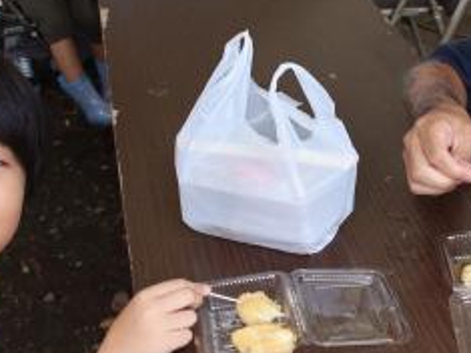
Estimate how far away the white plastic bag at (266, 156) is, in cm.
131.9
